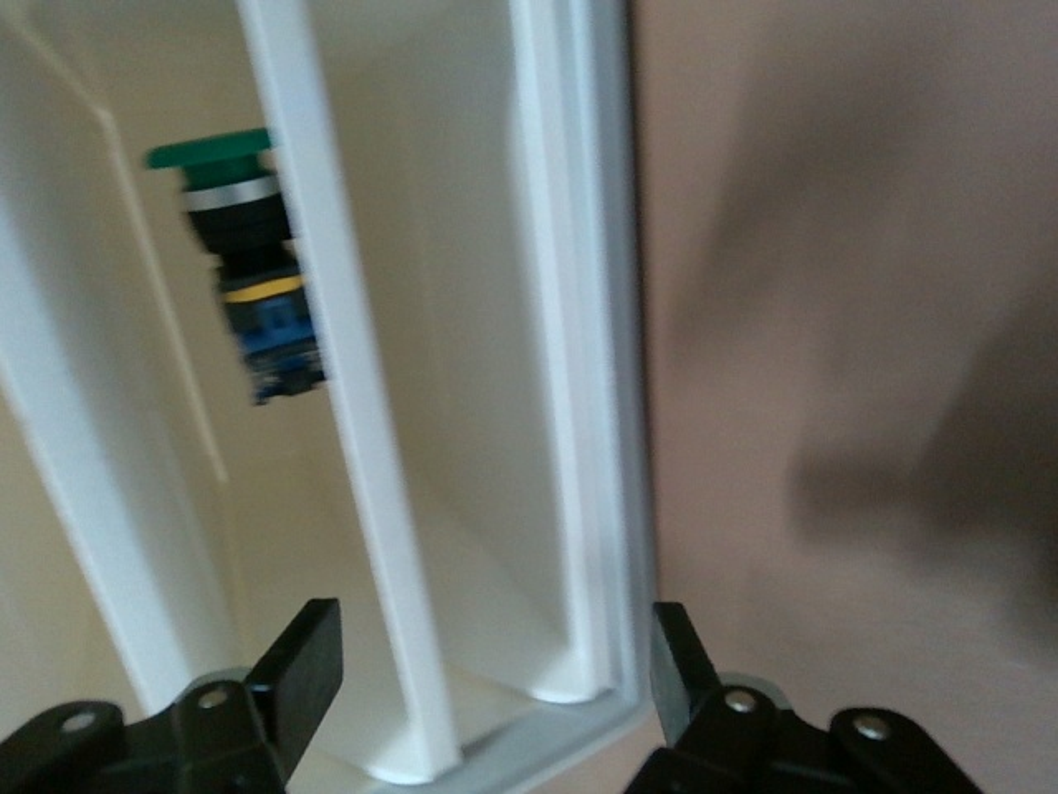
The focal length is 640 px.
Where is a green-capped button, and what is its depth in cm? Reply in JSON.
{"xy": [250, 265], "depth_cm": 18.2}
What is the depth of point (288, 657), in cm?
12.6
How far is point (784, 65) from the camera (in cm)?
13.4
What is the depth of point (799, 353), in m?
0.150
